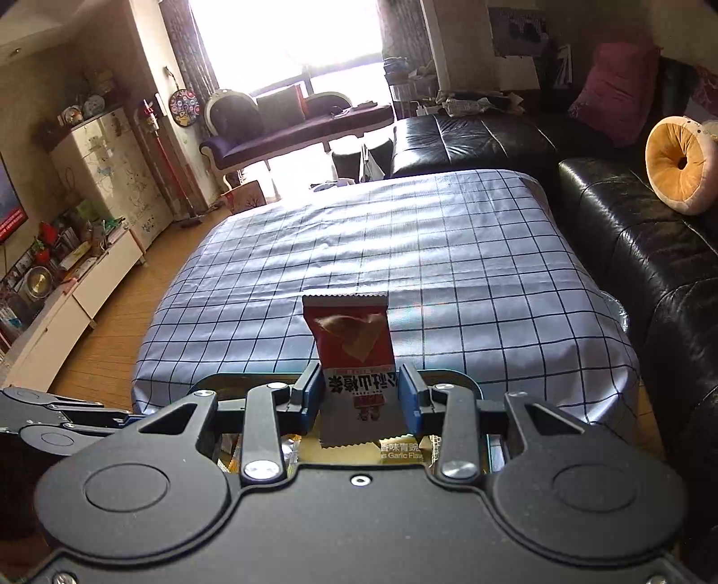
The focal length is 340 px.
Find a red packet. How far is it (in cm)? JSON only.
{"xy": [350, 327], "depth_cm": 14.5}
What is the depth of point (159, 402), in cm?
37.8
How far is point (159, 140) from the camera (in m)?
2.18
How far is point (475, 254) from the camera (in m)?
0.42
